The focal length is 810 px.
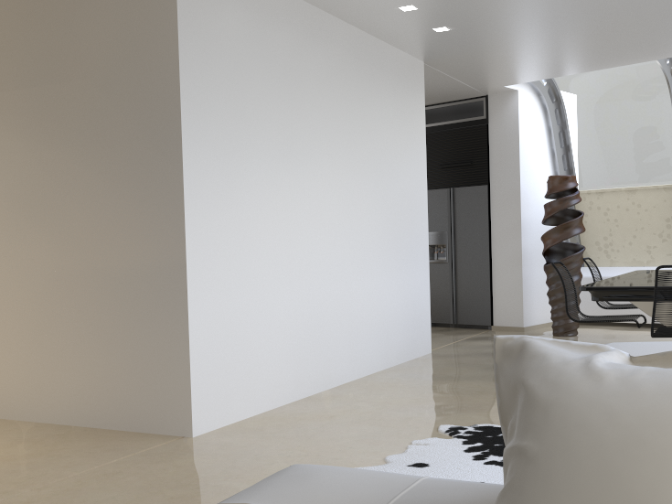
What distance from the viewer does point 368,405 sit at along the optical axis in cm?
551

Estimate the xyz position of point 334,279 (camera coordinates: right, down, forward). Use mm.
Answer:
(-13, 214, 6316)

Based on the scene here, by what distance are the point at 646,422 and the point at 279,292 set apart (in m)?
4.61

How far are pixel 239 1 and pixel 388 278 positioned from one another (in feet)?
9.48

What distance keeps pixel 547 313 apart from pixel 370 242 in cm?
410

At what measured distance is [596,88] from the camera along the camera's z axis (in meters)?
9.89

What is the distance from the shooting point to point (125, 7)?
4.90m

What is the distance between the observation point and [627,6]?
6345mm

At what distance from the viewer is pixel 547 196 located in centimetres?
918

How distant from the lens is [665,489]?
3.27ft

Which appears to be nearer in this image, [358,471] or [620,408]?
[620,408]

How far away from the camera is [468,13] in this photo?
6.43 metres

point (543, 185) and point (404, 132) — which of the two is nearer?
point (404, 132)

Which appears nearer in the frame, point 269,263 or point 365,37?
point 269,263

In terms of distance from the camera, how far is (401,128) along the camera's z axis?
7.56 m

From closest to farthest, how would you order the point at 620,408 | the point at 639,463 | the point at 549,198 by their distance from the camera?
the point at 639,463
the point at 620,408
the point at 549,198

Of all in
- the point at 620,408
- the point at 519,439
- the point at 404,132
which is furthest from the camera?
the point at 404,132

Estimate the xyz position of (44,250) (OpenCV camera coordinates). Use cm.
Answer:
(-187, -1, 526)

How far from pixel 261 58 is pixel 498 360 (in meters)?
4.39

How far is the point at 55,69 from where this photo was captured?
518cm

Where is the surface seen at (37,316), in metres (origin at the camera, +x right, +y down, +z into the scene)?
(-1.94, 0.42, 5.31)

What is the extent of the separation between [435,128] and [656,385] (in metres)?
9.60

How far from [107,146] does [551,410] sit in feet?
14.0
